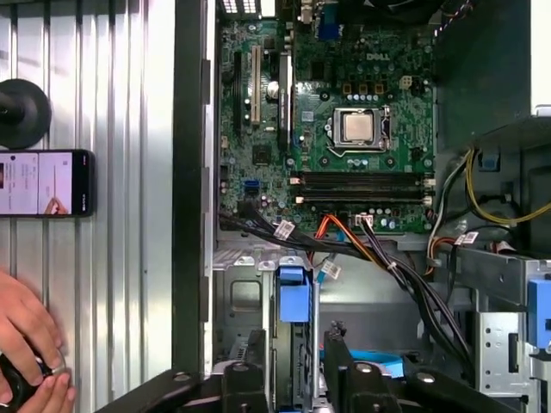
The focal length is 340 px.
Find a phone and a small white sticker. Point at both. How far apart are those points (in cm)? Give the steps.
Phone: pixel (45, 184), depth ~ 39.3 cm
Small white sticker: pixel (286, 227), depth ~ 31.5 cm
Difference across the image ~ 28.2 cm
Depth difference = 39.3 - 31.5 = 7.8 cm
Total distance = sqrt(difference across the image**2 + depth difference**2) = sqrt(28.2**2 + 7.8**2) = 29.3 cm
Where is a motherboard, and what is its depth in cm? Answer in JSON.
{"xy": [328, 103], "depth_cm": 38.8}
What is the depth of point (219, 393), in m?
0.101
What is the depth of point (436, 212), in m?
0.390
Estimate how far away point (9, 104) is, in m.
0.378
